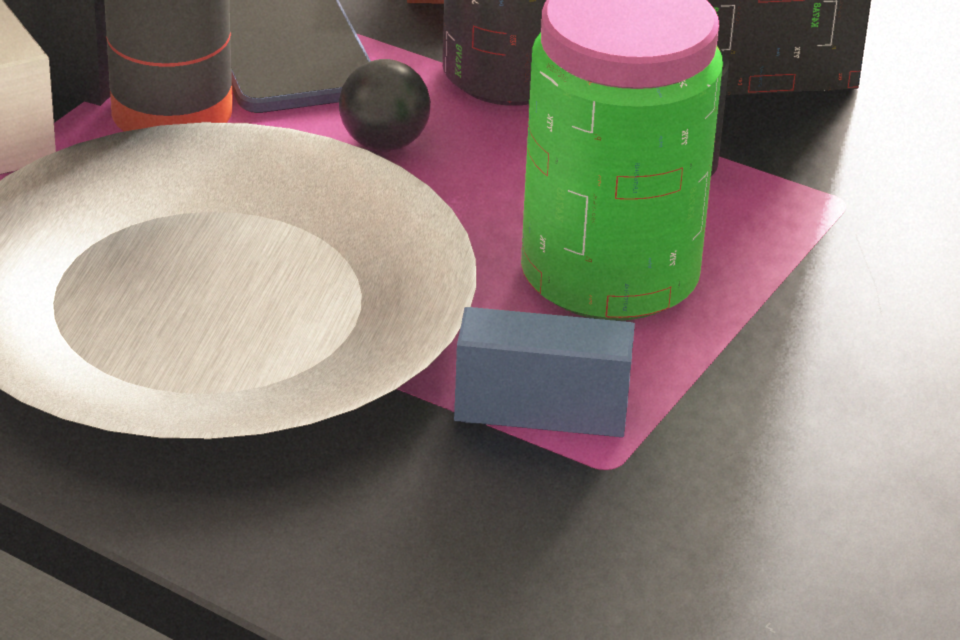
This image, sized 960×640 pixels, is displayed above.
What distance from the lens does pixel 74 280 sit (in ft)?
3.617

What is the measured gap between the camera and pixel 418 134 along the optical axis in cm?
118.8

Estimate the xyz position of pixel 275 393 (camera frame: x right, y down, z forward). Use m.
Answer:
(-0.083, 0.030, 1.039)

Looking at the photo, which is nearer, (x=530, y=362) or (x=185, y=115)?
(x=530, y=362)

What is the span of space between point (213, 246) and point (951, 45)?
1.344 ft

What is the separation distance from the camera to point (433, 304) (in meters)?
1.078

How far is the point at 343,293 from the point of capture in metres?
1.102

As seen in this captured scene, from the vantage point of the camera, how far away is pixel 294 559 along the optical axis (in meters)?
0.971

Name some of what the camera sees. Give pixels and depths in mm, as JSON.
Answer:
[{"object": "ball", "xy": [384, 105], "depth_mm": 1171}, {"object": "plate", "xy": [222, 280], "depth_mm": 1106}]

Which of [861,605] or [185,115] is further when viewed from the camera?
[185,115]

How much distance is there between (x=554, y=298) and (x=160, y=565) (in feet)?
0.738

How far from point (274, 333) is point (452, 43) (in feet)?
0.714

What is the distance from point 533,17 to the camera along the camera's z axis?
3.943 feet

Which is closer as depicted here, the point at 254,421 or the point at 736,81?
the point at 254,421

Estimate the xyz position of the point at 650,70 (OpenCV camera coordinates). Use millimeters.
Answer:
(68, -100, 1022)

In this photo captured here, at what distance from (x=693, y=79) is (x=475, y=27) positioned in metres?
0.198

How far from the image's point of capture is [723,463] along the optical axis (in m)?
1.026

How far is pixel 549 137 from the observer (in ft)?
3.463
